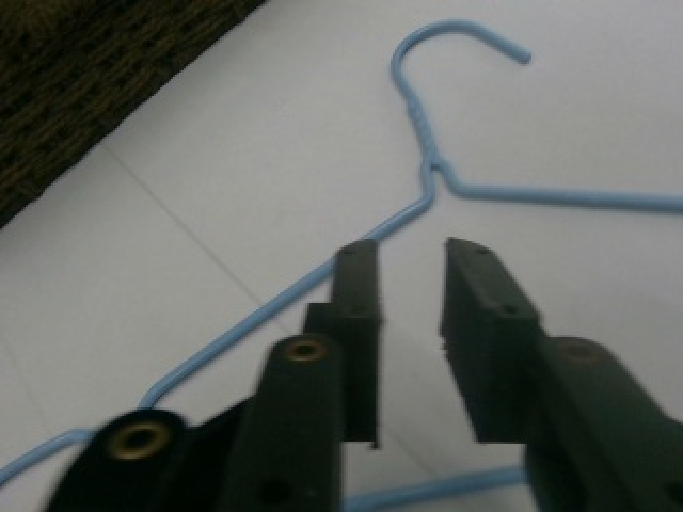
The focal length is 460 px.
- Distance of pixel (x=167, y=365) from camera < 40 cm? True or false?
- true
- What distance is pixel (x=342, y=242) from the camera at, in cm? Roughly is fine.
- about 19 cm
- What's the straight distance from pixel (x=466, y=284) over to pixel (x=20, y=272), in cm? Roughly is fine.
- about 24 cm
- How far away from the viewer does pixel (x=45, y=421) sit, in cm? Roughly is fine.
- about 19 cm
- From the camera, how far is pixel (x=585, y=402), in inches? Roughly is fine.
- about 2 in
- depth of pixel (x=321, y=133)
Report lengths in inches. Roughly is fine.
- about 9 in
